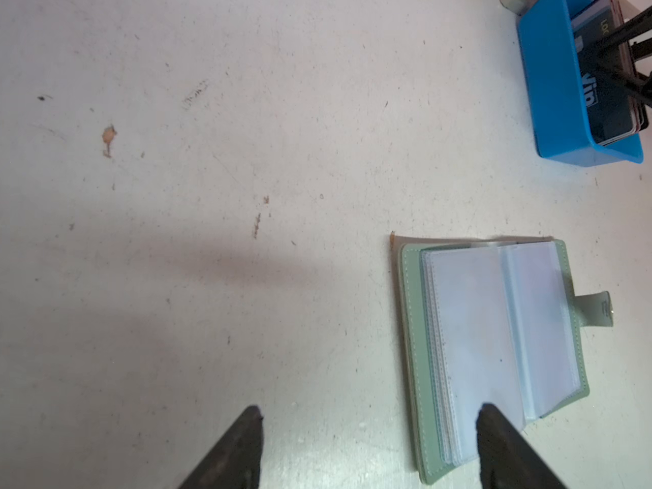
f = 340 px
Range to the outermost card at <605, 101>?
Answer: about 8.8 in
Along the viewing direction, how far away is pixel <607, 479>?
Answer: about 8.9 in
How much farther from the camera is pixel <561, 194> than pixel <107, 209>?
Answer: about 5.0 in
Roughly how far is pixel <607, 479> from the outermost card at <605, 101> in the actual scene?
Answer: about 10.2 in
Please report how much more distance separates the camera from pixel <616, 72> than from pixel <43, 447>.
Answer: about 3.7 in
